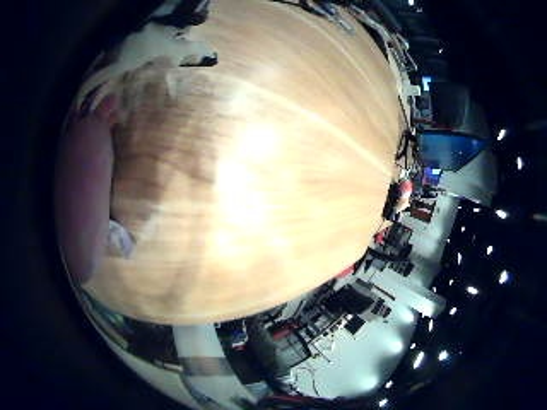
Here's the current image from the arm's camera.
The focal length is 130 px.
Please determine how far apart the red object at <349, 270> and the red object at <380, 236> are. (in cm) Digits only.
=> 109.4
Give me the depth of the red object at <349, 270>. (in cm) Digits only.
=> 112.2
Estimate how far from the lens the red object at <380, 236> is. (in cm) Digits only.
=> 174.4
